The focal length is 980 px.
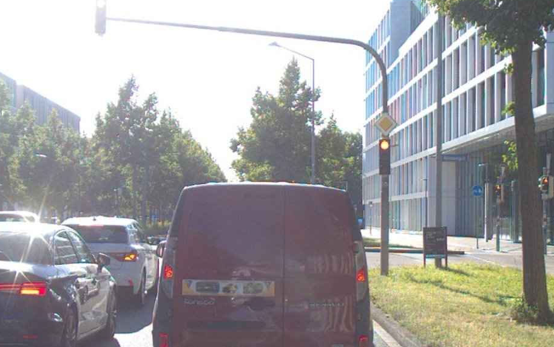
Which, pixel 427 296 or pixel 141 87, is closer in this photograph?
pixel 427 296

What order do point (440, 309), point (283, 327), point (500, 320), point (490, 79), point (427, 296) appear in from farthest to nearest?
point (490, 79), point (427, 296), point (440, 309), point (500, 320), point (283, 327)

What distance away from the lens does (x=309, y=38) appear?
23.6 meters

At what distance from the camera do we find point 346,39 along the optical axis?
2373 cm

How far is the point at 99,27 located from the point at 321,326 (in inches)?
672

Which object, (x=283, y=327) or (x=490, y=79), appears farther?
(x=490, y=79)

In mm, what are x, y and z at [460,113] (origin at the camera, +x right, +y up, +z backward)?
(13256, 4150, -71005)

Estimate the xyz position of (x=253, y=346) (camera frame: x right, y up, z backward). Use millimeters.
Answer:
(-175, -1252, -7427)

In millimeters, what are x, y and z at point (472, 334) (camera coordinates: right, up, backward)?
(2356, -1842, -11693)

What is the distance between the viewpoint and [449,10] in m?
14.3

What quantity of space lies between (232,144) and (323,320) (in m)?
62.8

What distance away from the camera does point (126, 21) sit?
23643 millimetres

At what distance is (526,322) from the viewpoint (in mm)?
12960

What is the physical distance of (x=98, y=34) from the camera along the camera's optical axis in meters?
23.4

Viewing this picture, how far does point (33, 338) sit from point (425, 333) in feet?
16.8

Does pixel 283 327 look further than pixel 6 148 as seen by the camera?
No

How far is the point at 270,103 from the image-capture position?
68.2 meters

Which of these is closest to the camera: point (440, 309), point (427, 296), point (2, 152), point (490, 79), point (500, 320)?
point (500, 320)

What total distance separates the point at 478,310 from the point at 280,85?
179ft

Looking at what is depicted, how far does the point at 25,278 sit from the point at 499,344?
507cm

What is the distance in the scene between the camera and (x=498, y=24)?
13.4 metres

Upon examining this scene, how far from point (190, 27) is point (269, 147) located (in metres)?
42.4

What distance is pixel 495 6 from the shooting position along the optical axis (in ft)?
44.4
